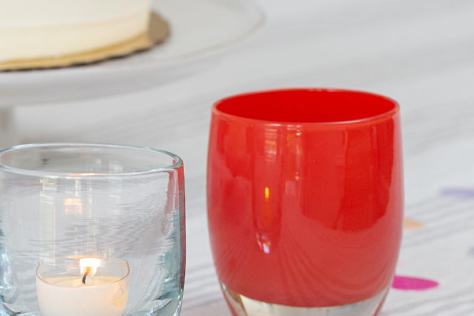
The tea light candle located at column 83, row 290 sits 62.8 centimeters from the camera.
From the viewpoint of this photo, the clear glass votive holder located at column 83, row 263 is 63.4 centimeters away.
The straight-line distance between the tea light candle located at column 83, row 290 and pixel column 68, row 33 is 30.8 centimeters.
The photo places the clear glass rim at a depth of 67.3 centimeters.
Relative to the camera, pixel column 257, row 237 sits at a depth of 69.7 centimeters.
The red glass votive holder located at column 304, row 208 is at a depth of 69.0 centimeters.
